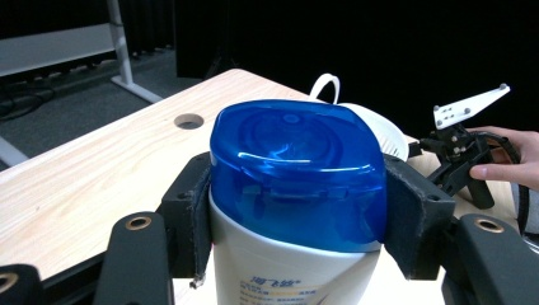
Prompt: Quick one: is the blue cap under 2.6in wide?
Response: yep

